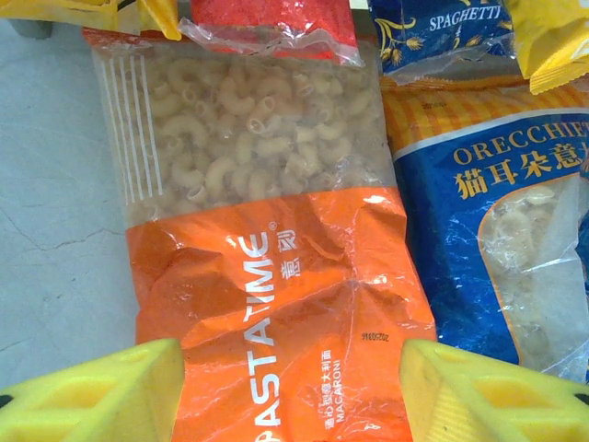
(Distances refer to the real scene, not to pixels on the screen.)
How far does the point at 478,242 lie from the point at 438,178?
0.155 ft

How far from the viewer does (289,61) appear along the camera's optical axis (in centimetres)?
21.2

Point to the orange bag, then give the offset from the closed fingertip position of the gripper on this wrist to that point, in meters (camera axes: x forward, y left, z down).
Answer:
(277, 277), offset (0.102, 0.007, -0.005)

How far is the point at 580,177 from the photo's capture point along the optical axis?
0.231 meters

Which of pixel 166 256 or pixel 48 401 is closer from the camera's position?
pixel 48 401

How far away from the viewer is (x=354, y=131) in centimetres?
21.8

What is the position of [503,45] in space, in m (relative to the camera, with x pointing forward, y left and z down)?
(0.202, -0.121, -0.100)

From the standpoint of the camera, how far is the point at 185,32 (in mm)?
150

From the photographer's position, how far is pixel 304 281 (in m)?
0.202

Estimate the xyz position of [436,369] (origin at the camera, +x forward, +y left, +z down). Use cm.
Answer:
(7.2, -3.0, 3.0)

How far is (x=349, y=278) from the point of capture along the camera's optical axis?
0.217 meters

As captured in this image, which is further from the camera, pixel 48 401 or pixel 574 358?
pixel 574 358

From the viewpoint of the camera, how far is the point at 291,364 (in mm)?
201

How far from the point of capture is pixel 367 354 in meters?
0.214

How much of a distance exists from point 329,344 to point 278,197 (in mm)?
91

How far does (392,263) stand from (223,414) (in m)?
0.124

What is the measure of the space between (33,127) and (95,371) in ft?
0.674
